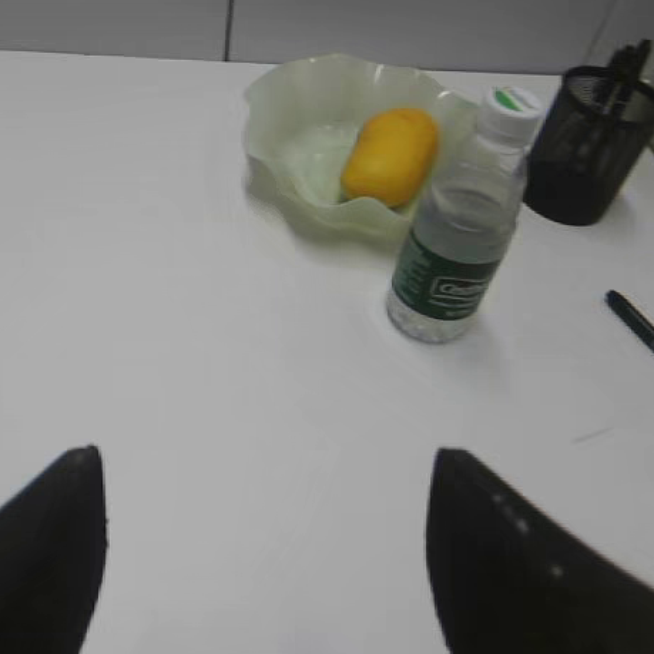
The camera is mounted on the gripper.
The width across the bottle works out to 58mm.
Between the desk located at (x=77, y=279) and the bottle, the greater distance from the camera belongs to the desk.
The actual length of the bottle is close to 170mm.
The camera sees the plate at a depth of 611mm.
